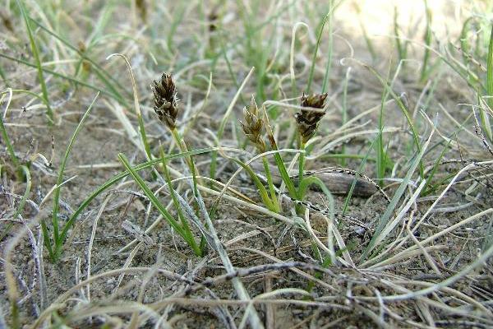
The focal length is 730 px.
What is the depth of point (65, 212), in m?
0.226
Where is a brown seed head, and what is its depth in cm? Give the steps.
Pixel: (166, 100)
Edges: (163, 73), (169, 128)
Span in the image = sqrt((169 - 163)^2 + (128 - 73)^2) = 55 px
Physical span: about 1.5 cm
Depth = focal length * physical span / span in the image = 730 * 1.5 / 55 = 19.9 cm
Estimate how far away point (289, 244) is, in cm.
21.0
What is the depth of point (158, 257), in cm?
20.7
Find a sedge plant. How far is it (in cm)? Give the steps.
Pixel: (169, 121)
Edges: (161, 76), (195, 254)
Span in the image = sqrt((195 - 161)^2 + (254 - 76)^2) = 181 px
Physical span: about 4.8 cm
Depth = focal length * physical span / span in the image = 730 * 4.8 / 181 = 19.4 cm
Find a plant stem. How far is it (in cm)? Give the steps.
Pixel: (271, 186)
Edges: (263, 157), (278, 212)
Span in the image = sqrt((278 - 263)^2 + (212 - 157)^2) = 57 px
Physical span: about 1.7 cm
Depth = focal length * physical span / span in the image = 730 * 1.7 / 57 = 21.8 cm
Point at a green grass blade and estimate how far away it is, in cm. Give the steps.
Pixel: (60, 178)
Edges: (52, 260), (98, 94)
Span in the image = sqrt((98 - 52)^2 + (260 - 94)^2) = 172 px
Physical span: about 4.8 cm
Depth = focal length * physical span / span in the image = 730 * 4.8 / 172 = 20.4 cm
